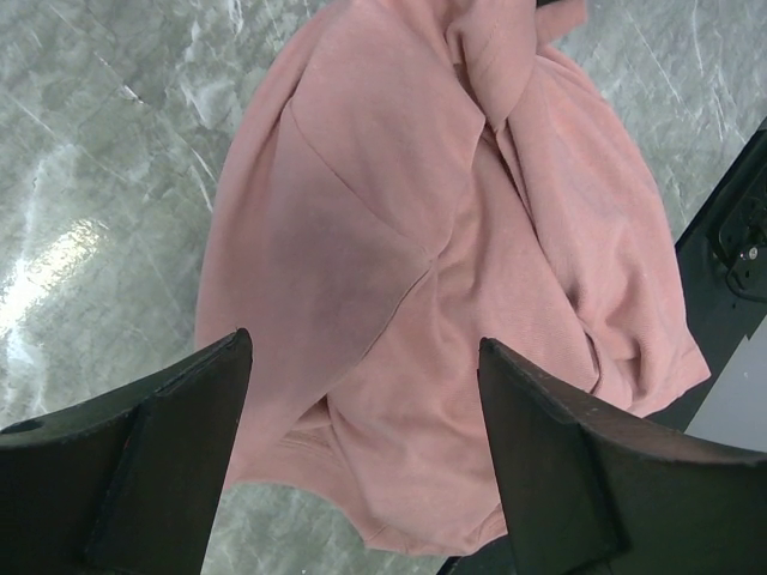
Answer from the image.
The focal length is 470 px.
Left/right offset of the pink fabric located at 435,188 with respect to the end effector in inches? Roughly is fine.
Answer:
Right: 1 inch.
